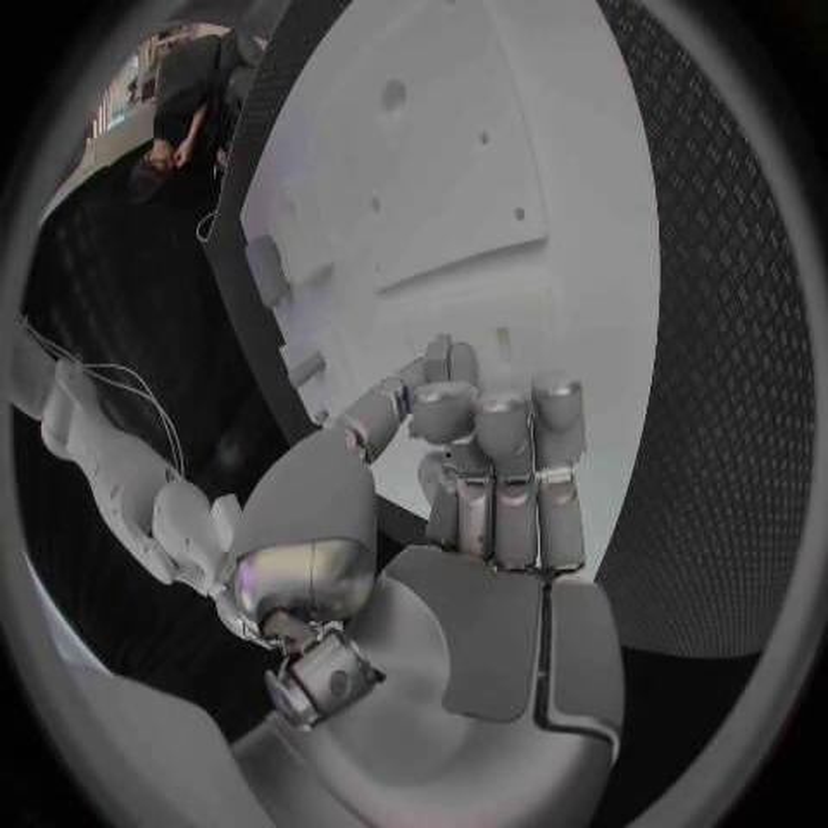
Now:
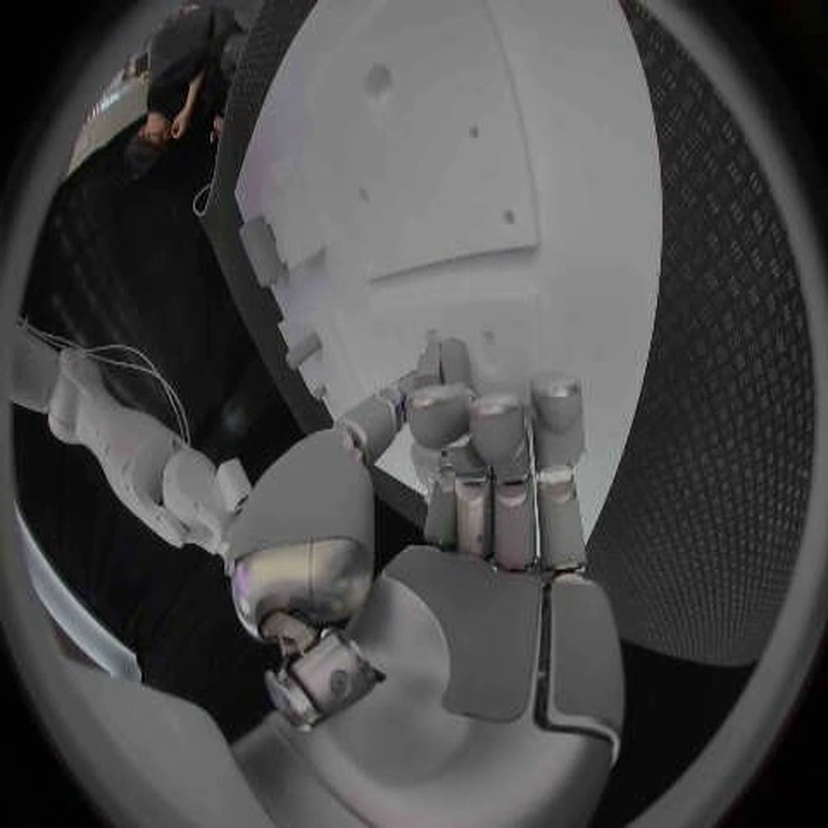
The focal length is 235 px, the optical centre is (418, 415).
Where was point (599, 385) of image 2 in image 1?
[610, 372]
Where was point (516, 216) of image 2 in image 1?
[525, 213]
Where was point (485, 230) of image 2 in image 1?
[495, 228]
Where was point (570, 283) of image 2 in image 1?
[576, 273]
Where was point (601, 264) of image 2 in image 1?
[603, 252]
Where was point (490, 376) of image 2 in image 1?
[500, 375]
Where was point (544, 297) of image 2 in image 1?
[553, 290]
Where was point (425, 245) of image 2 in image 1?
[436, 249]
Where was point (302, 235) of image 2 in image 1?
[310, 249]
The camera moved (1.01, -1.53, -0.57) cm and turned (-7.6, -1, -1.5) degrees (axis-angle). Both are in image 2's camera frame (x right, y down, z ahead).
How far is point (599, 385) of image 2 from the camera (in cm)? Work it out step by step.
Same point in image 1: (610, 372)
Lens distortion: too large to triangulate
Depth: about 9.5 cm
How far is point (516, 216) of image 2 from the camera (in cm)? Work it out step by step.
Same point in image 1: (525, 213)
Lens distortion: too large to triangulate
Depth: about 7.6 cm
